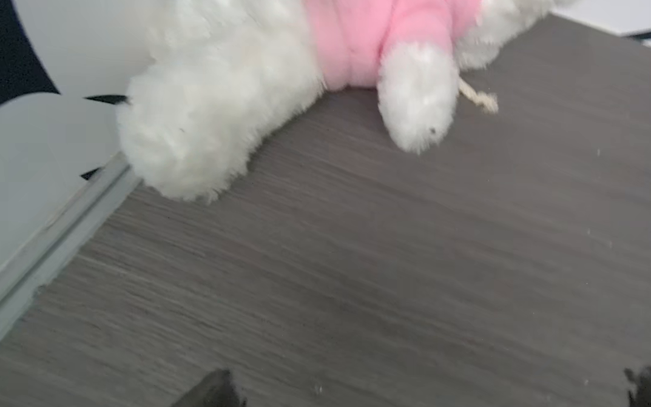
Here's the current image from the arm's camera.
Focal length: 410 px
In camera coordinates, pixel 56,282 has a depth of 9.7 inches.
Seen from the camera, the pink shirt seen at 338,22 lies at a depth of 9.1 inches.
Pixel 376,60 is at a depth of 9.6 inches.
